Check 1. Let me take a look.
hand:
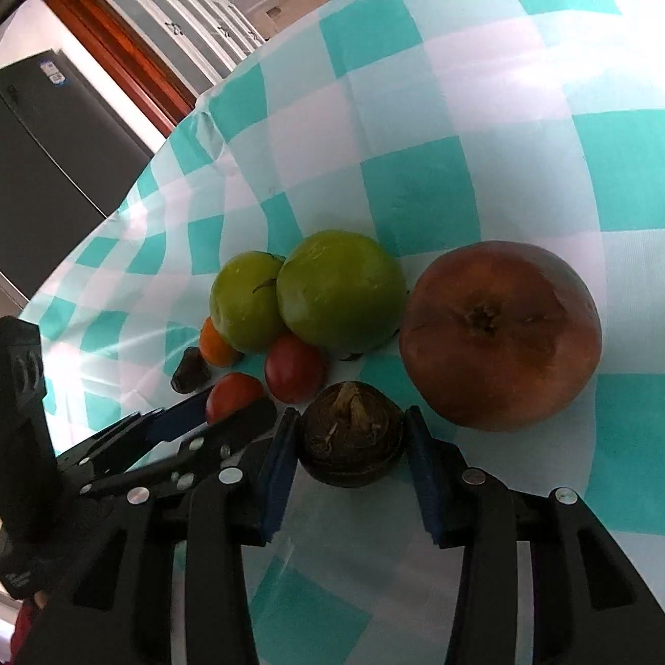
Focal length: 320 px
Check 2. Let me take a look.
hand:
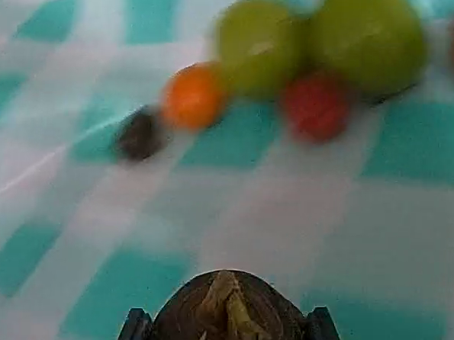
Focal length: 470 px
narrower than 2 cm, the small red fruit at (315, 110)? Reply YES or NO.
NO.
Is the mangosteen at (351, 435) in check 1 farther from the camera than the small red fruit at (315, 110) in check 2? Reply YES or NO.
NO.
